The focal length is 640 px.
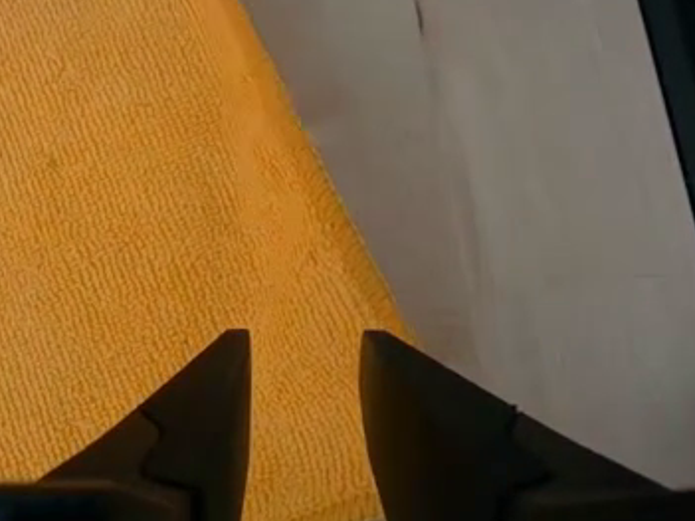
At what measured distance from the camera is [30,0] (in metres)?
0.170

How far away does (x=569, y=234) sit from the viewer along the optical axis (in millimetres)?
161

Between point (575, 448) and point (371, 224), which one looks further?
point (371, 224)

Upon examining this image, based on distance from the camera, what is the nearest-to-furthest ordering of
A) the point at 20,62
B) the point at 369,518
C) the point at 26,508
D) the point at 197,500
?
the point at 26,508
the point at 197,500
the point at 369,518
the point at 20,62

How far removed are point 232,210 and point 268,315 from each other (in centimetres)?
2.8

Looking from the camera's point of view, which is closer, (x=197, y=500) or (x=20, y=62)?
(x=197, y=500)

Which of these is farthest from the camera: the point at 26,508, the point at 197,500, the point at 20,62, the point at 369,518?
the point at 20,62

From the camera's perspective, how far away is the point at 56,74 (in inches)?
6.52

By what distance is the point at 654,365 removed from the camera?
0.156 m

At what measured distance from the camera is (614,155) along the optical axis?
0.166 m

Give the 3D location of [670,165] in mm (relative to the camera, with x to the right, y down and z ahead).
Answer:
(77, -23, 165)

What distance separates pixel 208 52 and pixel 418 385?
0.119 metres

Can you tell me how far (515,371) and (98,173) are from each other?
11.4 cm

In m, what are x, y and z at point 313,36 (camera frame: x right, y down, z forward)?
(-0.009, -0.060, 0.171)

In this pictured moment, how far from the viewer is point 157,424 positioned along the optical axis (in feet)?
0.223

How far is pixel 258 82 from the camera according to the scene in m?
0.165

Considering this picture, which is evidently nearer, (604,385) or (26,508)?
(26,508)

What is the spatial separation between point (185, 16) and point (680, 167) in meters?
0.131

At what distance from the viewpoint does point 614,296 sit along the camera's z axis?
0.521 feet

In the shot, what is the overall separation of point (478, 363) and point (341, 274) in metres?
0.038

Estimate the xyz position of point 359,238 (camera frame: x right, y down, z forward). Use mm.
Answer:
(2, -5, 156)

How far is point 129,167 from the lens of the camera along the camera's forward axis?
161mm

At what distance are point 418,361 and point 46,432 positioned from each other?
10.3 centimetres
